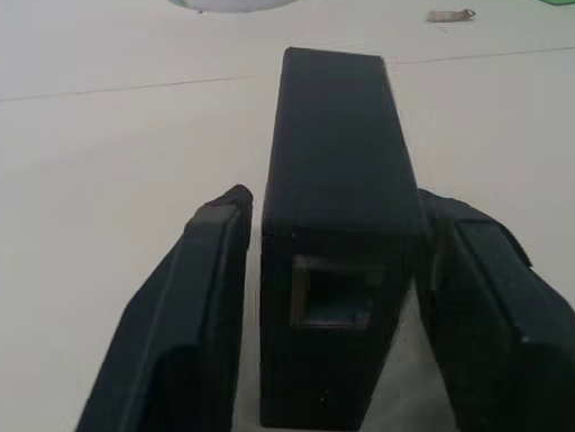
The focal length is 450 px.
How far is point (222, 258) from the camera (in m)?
0.073
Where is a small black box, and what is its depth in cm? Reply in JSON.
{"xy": [337, 174], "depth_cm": 7.5}
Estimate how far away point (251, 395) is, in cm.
8.7
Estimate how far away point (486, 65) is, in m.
0.217
